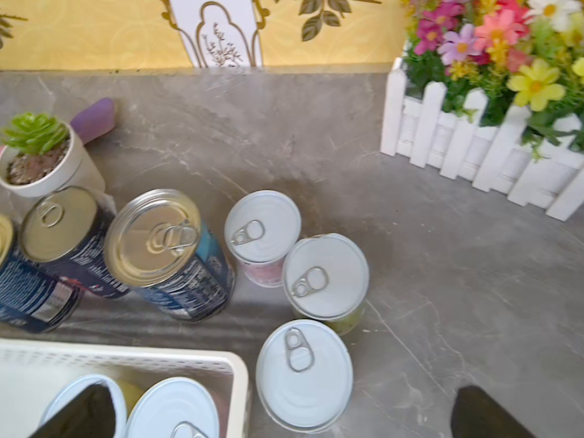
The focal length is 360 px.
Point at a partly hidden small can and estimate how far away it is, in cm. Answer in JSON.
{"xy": [262, 223], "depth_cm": 35.7}
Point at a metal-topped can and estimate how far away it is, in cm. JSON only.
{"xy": [66, 223], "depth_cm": 33.3}
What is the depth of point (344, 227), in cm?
41.0
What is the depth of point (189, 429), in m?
0.272
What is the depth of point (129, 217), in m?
0.318
